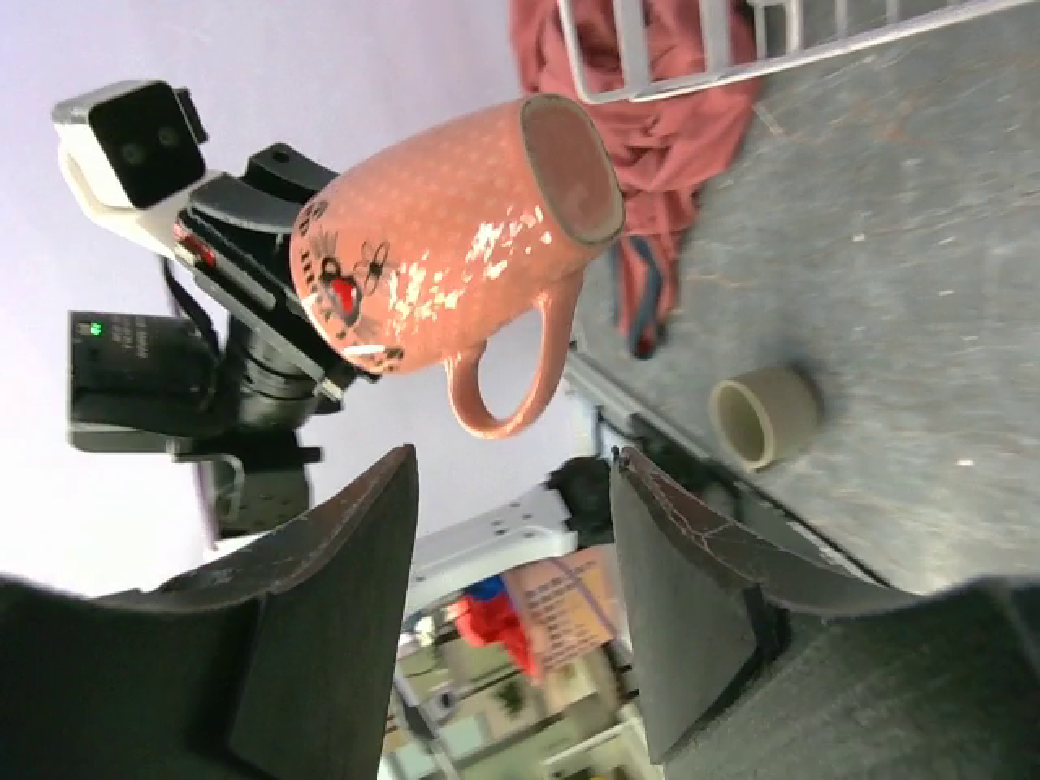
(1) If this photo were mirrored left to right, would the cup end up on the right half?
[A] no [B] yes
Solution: A
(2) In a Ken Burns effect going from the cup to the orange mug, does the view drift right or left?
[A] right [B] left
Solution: B
